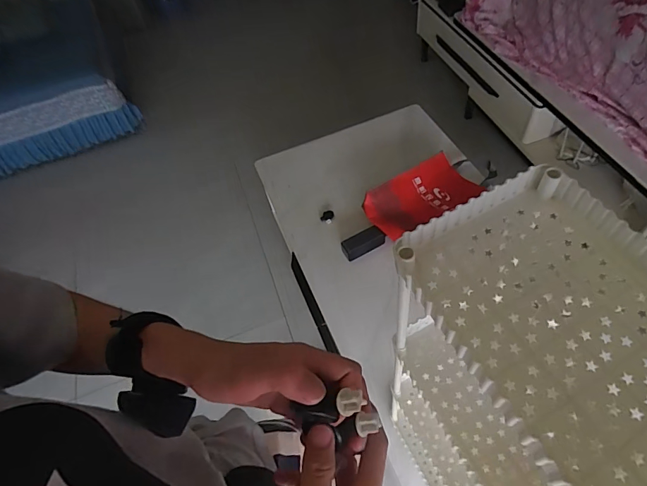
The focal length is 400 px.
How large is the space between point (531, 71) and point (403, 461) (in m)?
1.62

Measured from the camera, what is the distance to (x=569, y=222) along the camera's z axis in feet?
1.26

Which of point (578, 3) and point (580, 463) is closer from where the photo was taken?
point (580, 463)

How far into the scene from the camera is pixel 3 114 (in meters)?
2.17

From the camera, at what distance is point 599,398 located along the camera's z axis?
29.9cm

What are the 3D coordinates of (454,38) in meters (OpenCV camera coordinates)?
(0.701, -1.086, 2.093)

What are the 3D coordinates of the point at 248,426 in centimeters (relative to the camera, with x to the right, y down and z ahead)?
(-9.5, 23.8, 53.9)

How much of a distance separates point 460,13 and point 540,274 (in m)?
2.15

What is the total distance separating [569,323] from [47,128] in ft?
8.73

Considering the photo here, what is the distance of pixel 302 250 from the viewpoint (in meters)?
1.41

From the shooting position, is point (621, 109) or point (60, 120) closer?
point (621, 109)

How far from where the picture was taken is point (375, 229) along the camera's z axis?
122.4 centimetres

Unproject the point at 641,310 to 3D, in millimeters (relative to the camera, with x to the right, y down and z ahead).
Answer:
(280, 59, 329)

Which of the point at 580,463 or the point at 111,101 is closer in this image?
the point at 580,463

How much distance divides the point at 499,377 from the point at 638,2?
1.62 meters

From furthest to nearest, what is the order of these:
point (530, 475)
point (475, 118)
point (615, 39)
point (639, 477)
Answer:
point (475, 118)
point (615, 39)
point (530, 475)
point (639, 477)

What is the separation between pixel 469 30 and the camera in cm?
194.9

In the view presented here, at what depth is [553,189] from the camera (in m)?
0.40

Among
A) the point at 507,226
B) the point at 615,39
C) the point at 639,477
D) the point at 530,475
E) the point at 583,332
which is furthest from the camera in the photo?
the point at 615,39

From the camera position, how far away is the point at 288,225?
1.45 m

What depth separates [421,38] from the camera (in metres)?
2.48

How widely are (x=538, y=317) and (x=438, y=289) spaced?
0.09 m

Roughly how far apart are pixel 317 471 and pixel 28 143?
8.834ft
